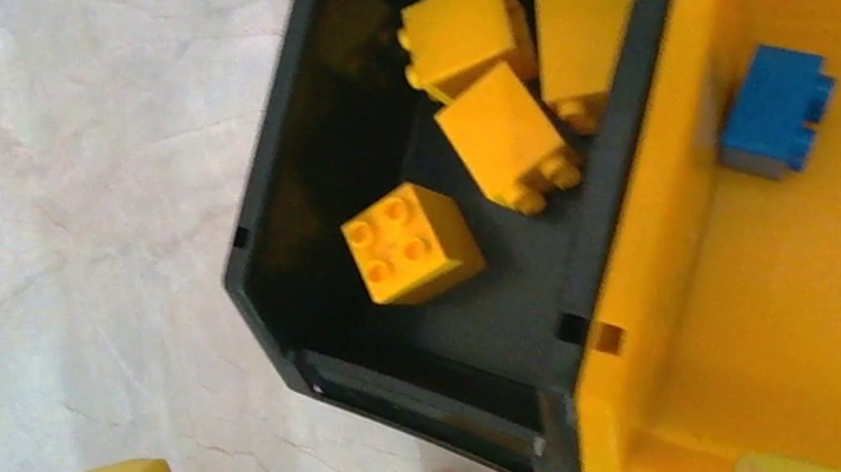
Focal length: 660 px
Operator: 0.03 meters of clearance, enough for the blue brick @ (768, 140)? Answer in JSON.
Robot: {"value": true}
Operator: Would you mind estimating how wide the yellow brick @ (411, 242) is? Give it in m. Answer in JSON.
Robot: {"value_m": 0.044}
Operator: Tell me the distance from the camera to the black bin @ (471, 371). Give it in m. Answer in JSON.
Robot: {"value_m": 0.252}
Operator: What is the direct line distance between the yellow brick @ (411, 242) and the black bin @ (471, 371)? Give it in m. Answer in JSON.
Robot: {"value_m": 0.060}
